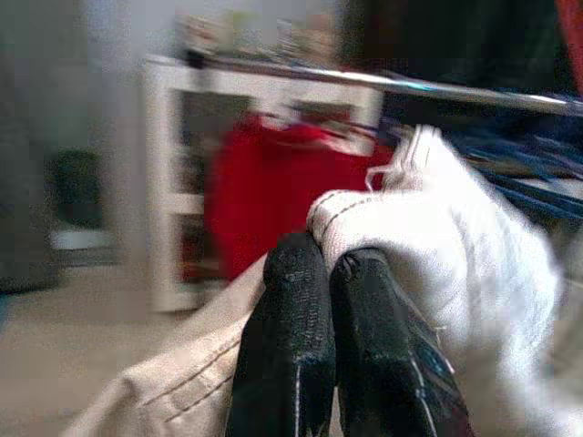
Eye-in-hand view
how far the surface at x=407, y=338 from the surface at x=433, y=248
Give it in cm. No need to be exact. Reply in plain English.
Best guess: 4 cm.
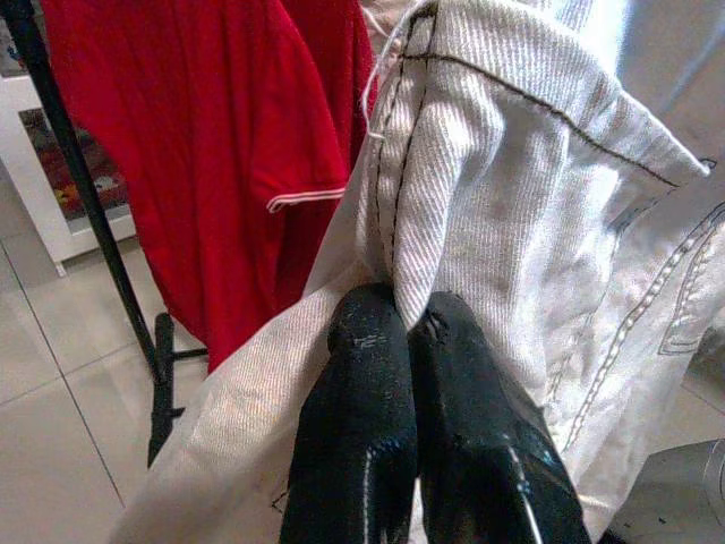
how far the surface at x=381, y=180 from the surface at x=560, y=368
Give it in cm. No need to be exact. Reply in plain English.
Best guess: 11 cm.
